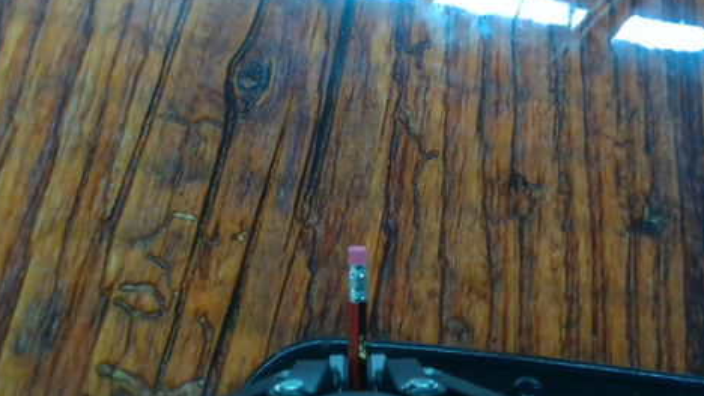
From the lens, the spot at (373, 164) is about 0.394 m away.
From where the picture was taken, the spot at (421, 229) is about 0.385 m away.
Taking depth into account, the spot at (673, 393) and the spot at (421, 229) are 0.159 m apart.
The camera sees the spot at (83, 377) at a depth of 0.346 m.
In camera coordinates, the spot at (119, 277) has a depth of 0.361 m.
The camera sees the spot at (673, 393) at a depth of 0.361 m.
